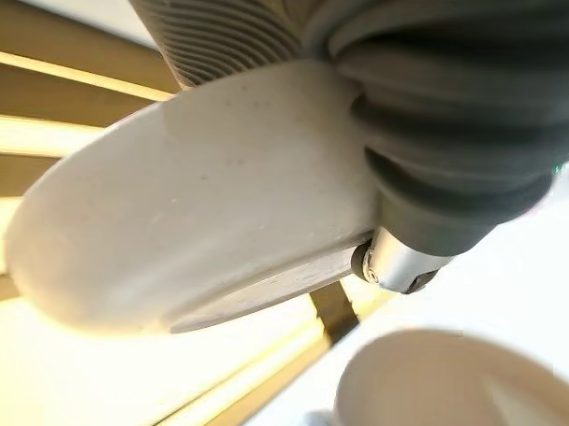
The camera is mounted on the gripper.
Operator: How far from the camera would you say the spot at (370, 113) is?
Robot: ~6.6 centimetres
Operator: Give the 3D distance separating the spot at (370, 113) and the spot at (463, 98).
Robot: ~2.0 centimetres
Operator: what depth is the spot at (155, 260) at
Robot: ~7.8 centimetres
Operator: For this photo, is the spot at (463, 98) or the spot at (118, 248) closer to the camera?
Robot: The spot at (463, 98)
Operator: Let me know the depth of the spot at (353, 192).
Robot: ~8.0 centimetres
Operator: Now find how far the spot at (118, 248) is from the spot at (182, 110).
Robot: ~3.9 centimetres
